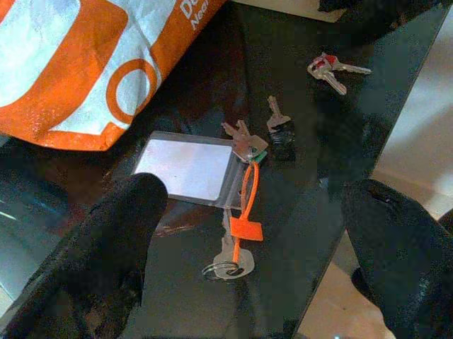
Along its longest axis, the orange tag at pixel column 245, row 229 measures 2cm.
